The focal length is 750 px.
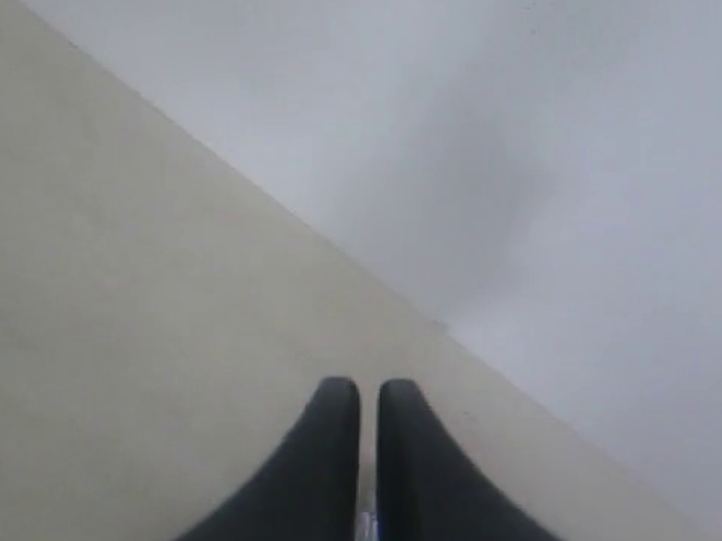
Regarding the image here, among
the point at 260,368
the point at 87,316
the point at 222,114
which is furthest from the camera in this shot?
the point at 222,114

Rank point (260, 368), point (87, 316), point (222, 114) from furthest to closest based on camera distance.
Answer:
point (222, 114), point (260, 368), point (87, 316)

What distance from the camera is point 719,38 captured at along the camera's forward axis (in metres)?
0.611

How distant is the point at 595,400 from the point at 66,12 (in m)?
0.634

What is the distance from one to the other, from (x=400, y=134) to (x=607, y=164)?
18.9 centimetres

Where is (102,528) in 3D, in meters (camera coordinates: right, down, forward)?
(-0.115, 0.114, 0.341)

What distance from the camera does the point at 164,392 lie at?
0.432m

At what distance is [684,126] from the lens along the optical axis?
0.648 m

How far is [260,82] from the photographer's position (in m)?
0.623

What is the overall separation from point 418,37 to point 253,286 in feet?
0.792

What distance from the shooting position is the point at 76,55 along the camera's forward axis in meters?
0.612

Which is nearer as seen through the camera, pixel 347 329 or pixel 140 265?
pixel 140 265

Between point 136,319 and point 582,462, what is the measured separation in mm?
552

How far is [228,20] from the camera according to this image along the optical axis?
596mm

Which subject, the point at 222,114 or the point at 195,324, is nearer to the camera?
the point at 195,324

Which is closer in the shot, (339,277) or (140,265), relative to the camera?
(140,265)

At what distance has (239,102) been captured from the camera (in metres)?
0.633

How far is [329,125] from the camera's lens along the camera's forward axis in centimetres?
64.4

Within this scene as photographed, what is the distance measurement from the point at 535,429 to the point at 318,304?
298 mm

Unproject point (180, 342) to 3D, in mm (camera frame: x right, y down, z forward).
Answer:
(-113, 45, 473)

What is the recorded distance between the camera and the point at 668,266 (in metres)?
0.724

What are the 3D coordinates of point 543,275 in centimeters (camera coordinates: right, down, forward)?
(17.9, 0.5, 72.8)

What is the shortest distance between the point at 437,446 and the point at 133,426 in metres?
0.336
